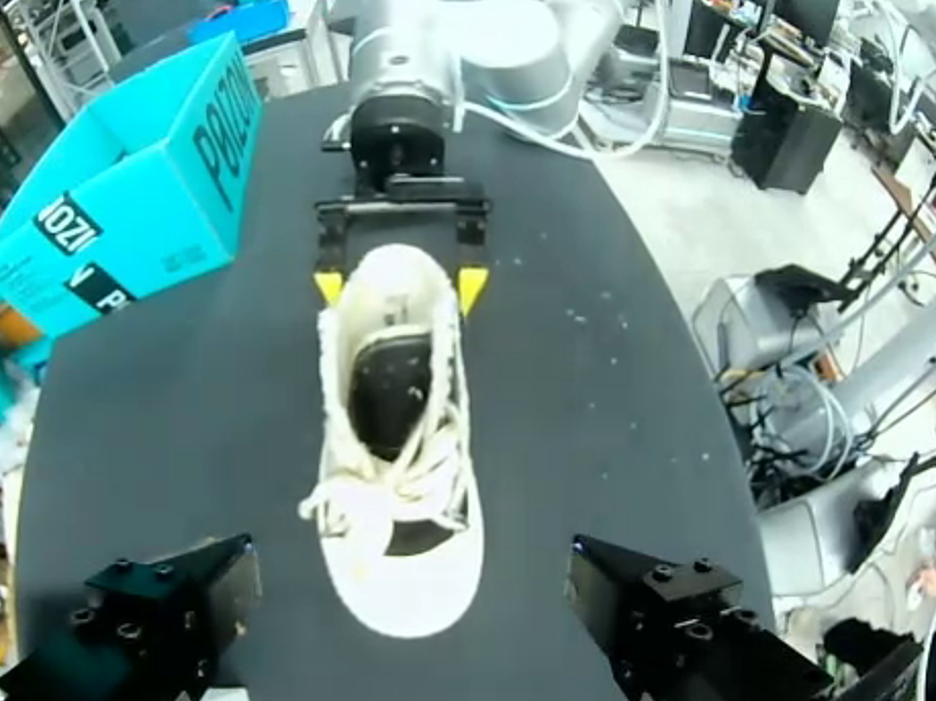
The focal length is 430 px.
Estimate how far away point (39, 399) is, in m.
0.37
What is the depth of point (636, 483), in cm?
26.5
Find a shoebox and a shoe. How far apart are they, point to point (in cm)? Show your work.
Shoebox: pixel (127, 209), depth: about 29.8 cm
Shoe: pixel (395, 499), depth: about 20.4 cm
Gap in the image plane: about 32.6 cm
Depth gap = 29.8 - 20.4 = 9.4 cm
Total distance = sqrt(gap in the image plane^2 + depth gap^2) = sqrt(32.6^2 + 9.4^2) = 33.9 cm
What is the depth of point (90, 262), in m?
0.33
